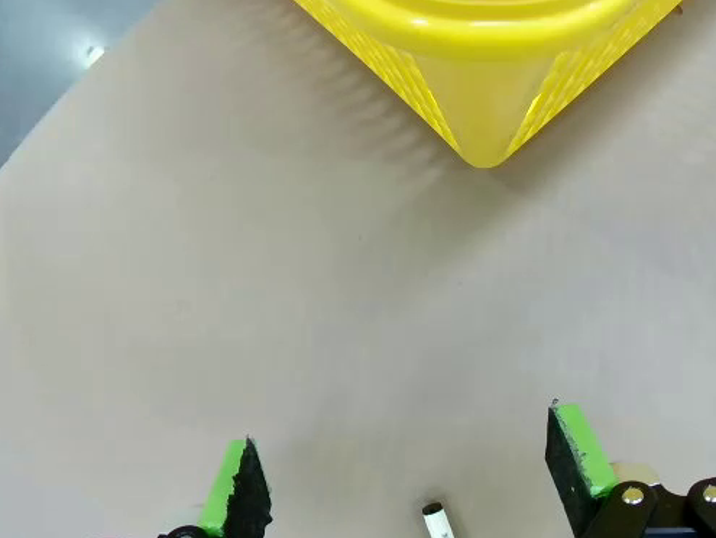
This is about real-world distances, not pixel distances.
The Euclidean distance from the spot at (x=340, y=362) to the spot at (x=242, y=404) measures 5.6 centimetres.
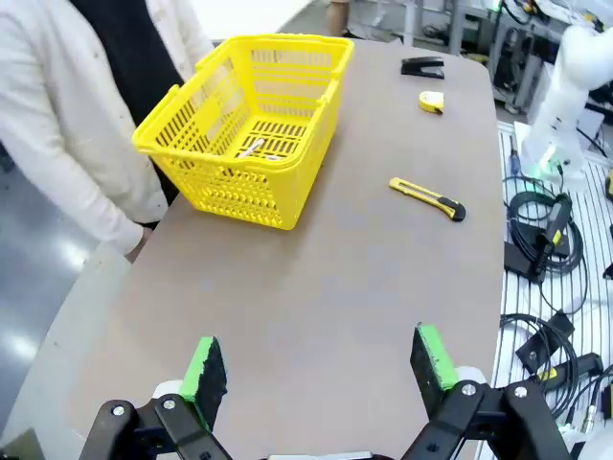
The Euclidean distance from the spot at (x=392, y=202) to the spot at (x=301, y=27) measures 303.7 centimetres.
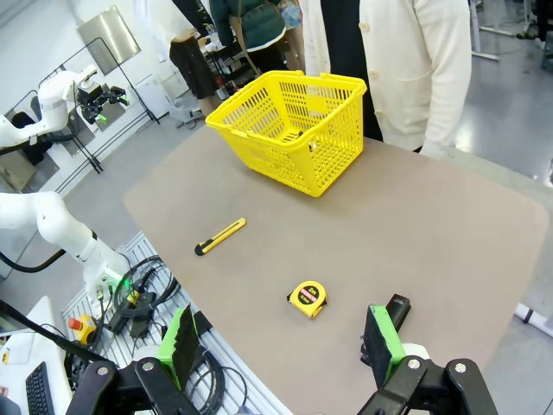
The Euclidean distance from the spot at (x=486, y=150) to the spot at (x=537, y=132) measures 50.3 centimetres.
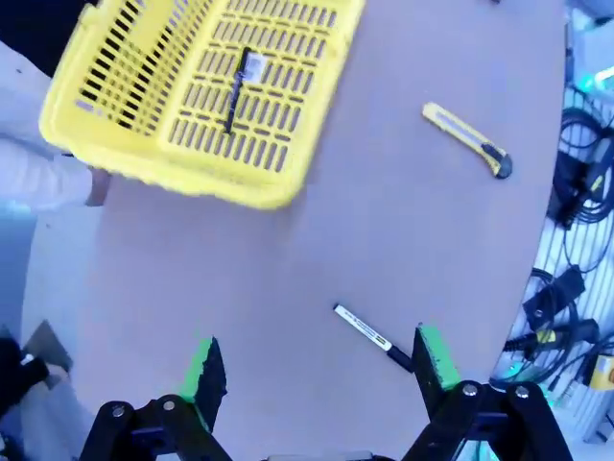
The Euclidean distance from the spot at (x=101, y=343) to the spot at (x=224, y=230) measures 26.3 centimetres.
